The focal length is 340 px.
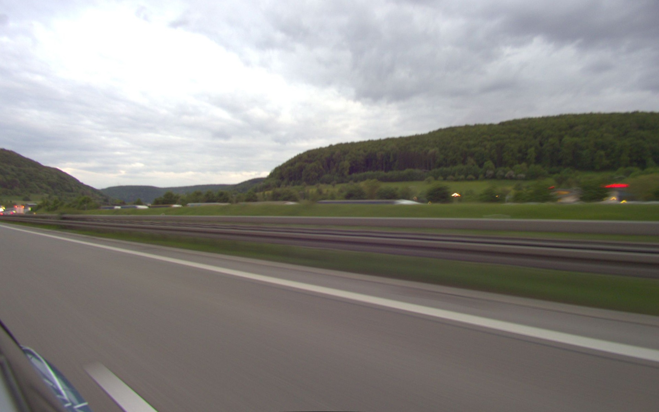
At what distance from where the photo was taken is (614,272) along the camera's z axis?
15.3 feet

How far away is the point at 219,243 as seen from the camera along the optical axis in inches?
495

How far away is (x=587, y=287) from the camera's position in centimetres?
521

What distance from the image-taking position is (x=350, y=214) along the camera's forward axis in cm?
3474

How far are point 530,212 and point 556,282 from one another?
22161 mm

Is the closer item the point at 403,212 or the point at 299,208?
the point at 403,212

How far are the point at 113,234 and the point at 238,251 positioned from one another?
39.0 feet

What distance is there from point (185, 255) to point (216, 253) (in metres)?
1.33

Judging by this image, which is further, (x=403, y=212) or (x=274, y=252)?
(x=403, y=212)

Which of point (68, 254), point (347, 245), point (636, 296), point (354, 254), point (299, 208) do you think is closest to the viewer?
point (636, 296)

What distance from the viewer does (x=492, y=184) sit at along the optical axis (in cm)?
7113

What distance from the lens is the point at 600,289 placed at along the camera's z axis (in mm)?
5104

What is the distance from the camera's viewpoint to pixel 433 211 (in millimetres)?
29399

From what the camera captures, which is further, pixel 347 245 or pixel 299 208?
pixel 299 208

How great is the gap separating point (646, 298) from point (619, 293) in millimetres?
296

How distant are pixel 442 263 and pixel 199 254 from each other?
7668 millimetres

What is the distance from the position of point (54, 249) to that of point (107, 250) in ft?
8.64

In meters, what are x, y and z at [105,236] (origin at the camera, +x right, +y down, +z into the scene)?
(-11.86, 1.67, 18.59)

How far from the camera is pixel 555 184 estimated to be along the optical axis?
62824 millimetres

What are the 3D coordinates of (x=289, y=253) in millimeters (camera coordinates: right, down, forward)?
(-993, 1337, 9776)

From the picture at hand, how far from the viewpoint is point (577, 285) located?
5.35m

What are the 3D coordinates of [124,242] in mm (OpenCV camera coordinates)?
(-9209, 1703, 15746)

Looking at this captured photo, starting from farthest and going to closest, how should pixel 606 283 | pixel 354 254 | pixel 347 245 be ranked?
pixel 354 254 → pixel 347 245 → pixel 606 283
